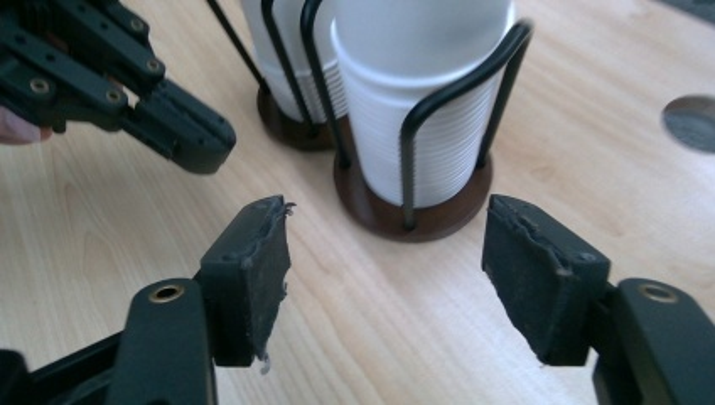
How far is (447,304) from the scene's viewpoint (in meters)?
0.22

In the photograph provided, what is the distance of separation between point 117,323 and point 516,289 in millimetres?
261

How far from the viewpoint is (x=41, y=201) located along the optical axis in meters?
0.30

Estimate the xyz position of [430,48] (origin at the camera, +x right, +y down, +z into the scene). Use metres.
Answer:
(0.027, -0.057, 0.134)

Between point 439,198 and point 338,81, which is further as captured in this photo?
point 338,81

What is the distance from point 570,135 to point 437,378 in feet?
0.61

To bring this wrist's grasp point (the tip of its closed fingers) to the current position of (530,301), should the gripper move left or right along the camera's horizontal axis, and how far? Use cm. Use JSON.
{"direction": "right", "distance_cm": 2.9}

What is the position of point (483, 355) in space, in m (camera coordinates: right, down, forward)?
(0.071, 0.085, 0.204)

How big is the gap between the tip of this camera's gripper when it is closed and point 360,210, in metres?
0.13

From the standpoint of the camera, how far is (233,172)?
0.28 meters

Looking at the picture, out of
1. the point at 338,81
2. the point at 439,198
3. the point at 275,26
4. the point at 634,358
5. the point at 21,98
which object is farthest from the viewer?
the point at 338,81

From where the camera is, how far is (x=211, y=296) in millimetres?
68

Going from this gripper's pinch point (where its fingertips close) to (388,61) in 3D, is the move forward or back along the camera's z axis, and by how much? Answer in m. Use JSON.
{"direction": "forward", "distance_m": 0.029}

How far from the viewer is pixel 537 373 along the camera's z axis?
0.20m

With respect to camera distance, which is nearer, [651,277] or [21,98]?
[21,98]

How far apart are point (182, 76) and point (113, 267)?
0.18 metres

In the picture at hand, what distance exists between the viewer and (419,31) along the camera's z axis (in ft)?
0.43

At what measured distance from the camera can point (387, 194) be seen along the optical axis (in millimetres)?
235

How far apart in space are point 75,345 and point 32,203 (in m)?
0.14

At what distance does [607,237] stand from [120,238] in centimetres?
33.5

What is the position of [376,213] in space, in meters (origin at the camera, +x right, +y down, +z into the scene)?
(0.013, 0.007, 0.240)

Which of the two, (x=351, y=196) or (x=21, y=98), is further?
(x=351, y=196)

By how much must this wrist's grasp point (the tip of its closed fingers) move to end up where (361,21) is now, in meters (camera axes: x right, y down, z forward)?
(-0.007, -0.073, 0.021)

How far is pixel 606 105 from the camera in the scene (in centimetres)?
26.3

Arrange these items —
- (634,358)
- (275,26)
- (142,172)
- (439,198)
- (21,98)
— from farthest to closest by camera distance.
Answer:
(142,172), (439,198), (275,26), (21,98), (634,358)

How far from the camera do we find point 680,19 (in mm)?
287

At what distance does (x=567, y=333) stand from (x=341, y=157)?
0.633ft
